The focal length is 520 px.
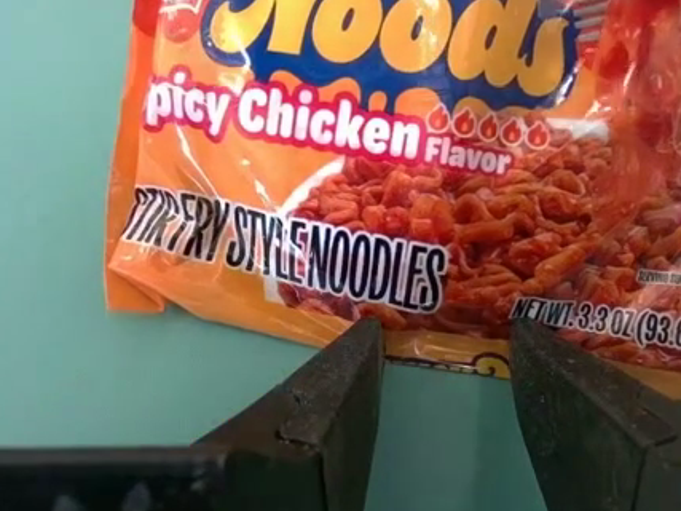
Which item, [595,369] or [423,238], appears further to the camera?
[423,238]

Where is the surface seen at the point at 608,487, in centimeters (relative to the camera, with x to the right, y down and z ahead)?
(3.4, 2.9, 6.2)

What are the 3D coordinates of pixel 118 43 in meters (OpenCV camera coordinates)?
(-0.060, -0.058, 0.147)

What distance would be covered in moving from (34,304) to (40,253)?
0.012 metres

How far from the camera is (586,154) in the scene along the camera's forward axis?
9.6cm

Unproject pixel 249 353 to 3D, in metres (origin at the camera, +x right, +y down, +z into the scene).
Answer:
(-0.018, 0.020, 0.109)

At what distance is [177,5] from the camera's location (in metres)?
0.108

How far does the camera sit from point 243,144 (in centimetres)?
10.6

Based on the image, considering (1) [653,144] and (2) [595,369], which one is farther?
(1) [653,144]

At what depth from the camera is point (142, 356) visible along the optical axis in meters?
0.107

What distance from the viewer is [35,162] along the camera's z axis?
126 mm

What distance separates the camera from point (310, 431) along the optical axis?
0.063m

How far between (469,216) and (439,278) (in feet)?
0.045

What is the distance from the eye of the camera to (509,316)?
10.2 centimetres

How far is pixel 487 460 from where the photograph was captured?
10.3cm

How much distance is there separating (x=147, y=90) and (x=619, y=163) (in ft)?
0.321

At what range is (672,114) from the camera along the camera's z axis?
0.313ft

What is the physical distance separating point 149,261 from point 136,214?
11mm

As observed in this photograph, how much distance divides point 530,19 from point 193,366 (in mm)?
94

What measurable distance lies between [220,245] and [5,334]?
43 millimetres
